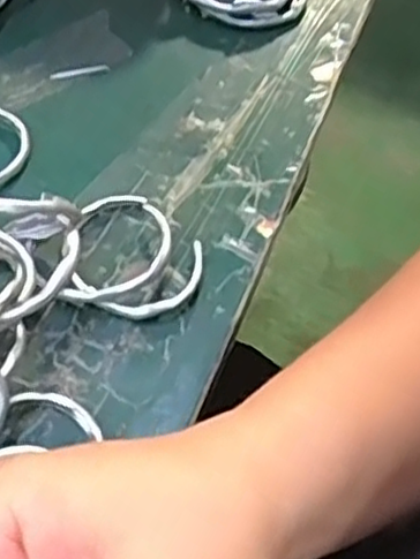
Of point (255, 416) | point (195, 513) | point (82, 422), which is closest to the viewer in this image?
point (195, 513)

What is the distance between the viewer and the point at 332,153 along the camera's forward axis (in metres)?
1.264

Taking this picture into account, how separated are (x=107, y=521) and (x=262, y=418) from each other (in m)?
0.058

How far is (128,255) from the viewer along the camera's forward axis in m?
0.361

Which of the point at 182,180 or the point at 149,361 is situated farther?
the point at 182,180

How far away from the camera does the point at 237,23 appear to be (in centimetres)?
44.1

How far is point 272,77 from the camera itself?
16.70 inches

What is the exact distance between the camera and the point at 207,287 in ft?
1.168

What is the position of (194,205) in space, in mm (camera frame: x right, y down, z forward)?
(-7, -35, 380)

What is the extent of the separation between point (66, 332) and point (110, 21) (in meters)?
0.199

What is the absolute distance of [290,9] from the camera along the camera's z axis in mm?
445

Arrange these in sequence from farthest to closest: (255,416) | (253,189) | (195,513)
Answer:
(253,189) > (255,416) > (195,513)

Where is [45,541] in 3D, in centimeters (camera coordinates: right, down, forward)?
(-3.9, 6.1, 19.8)

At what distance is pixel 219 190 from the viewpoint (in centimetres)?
38.4

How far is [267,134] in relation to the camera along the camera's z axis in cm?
40.4

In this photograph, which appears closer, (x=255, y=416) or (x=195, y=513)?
(x=195, y=513)

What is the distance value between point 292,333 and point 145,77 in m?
0.741

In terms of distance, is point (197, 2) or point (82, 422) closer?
point (82, 422)

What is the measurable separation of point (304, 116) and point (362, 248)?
2.773 feet

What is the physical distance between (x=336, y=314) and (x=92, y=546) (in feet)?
3.200

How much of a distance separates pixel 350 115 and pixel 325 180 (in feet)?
0.409

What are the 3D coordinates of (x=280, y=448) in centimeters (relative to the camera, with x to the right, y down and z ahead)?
(1.9, 4.6, 23.0)

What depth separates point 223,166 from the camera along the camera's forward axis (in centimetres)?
39.3
